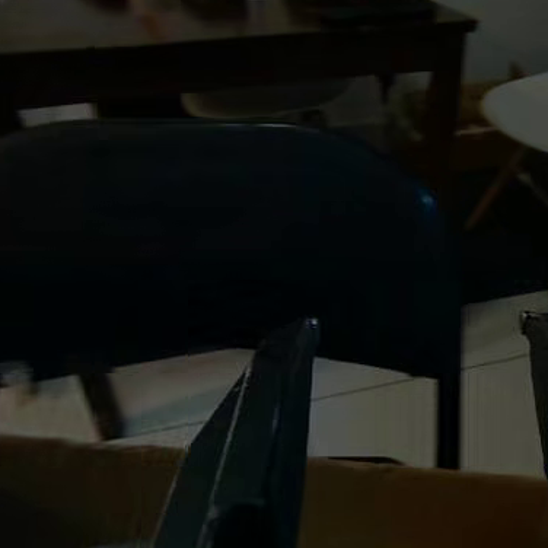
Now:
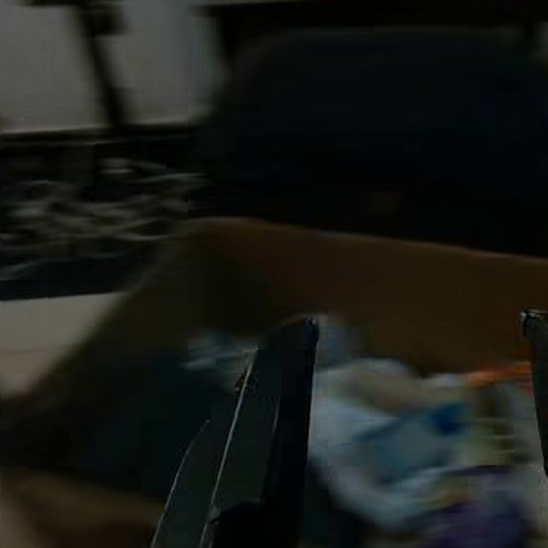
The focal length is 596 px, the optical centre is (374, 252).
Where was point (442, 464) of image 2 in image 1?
out of view
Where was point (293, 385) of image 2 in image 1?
on the gripper
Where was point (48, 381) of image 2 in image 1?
out of view
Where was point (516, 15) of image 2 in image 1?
[372, 65]
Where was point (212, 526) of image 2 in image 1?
on the gripper
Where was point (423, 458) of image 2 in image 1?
out of view
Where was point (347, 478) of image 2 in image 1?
out of view
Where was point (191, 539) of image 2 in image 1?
on the gripper
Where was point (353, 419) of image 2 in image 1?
out of view
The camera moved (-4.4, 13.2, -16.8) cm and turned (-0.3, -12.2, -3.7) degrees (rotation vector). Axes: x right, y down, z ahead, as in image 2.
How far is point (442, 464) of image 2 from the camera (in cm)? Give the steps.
Same point in image 1: out of view, so can't triangulate
Depth ≈ 47.2 cm
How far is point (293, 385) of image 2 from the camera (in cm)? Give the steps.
Same point in image 1: it moves with the camera, so can't triangulate
Depth ≈ 8.5 cm
